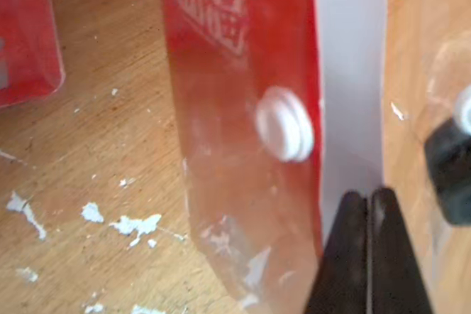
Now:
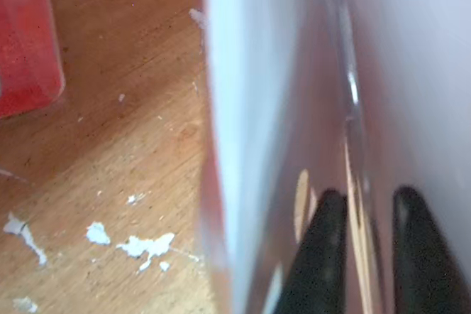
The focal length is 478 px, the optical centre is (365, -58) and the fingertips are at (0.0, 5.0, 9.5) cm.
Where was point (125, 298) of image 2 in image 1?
[116, 271]
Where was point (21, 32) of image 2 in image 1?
[26, 29]
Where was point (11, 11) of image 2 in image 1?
[17, 11]
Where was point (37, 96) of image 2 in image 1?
[40, 87]
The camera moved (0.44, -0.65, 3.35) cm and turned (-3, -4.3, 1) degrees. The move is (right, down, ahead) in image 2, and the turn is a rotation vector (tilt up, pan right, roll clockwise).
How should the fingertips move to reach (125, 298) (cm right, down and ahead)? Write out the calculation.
In image 1: (116, 271)
Lens distortion: small
Without the rotation = (116, 271) rotated by (3, 4.3, -1) degrees = (172, 229)
Shift in y = 229 - 298 = -69 px
Pixels from centre = 229 - (-58) = 287 px
Depth = (focal length * move down - pixels from centre * move ahead) / shift = (478 * (-0.65) - 287 * 3.35) / (-69) = (-310.7 - 961.45) / (-69) = -1272.15 / (-69) = 18.4 cm
Right of the camera ≈ -9.3 cm
Down from the camera ≈ 12.9 cm
Offset = (right, down, depth) - fingertips = (-9.3, 12.9, 18.4) - (0.0, 5.0, 9.5) = (-9.3, 7.9, 8.9) cm
Between the fingers? no
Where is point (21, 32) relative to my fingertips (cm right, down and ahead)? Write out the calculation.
In image 1: (26, 29)
Lens distortion: small
Without the rotation = (26, 29) rotated by (3, 4.3, -1) degrees = (81, 5)
Shift in x = 81 - 21 = 60 px
Pixels from centre = 81 - 365 = -284 px
Depth = (focal length * move right - pixels from centre * move ahead) / shift = (478 * 0.44 - (-284) * 3.35) / 60 = (210.32 - (-951.4)) / 60 = 1161.72 / 60 = 19.4 cm
Right of the camera ≈ -14.1 cm
Down from the camera ≈ 3.4 cm
Offset = (right, down, depth) - fingertips = (-14.1, 3.4, 19.4) - (0.0, 5.0, 9.5) = (-14.1, -1.6, 9.9) cm
Between the fingers? no
